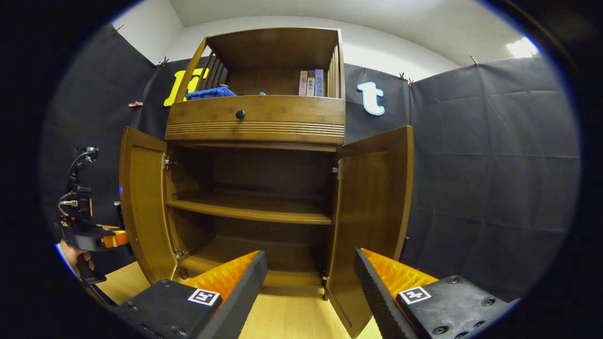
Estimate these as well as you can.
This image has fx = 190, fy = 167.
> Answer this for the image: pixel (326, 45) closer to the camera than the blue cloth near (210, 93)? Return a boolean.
False
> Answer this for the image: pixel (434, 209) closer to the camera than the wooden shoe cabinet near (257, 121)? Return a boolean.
False
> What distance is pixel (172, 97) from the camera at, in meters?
0.837 meters
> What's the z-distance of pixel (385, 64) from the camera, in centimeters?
108.8 centimeters
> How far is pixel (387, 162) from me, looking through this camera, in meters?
0.248 meters
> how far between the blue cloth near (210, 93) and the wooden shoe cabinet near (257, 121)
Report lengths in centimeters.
23.0 centimeters
